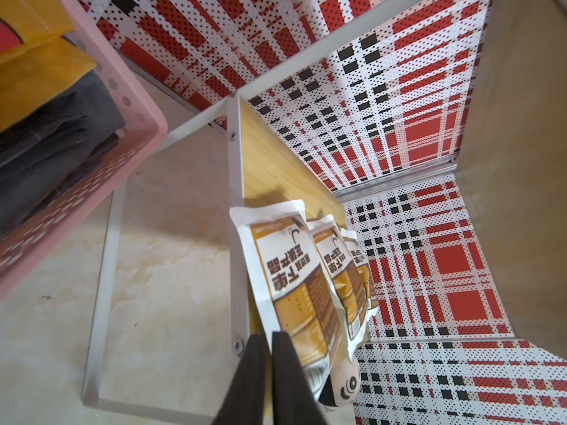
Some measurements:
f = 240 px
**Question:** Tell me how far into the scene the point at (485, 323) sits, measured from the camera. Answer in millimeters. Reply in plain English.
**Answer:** Roughly 653 mm from the viewpoint.

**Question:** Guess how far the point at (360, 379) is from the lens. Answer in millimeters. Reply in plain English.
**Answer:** Somewhere near 492 mm.

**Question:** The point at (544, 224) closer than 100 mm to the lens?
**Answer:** no

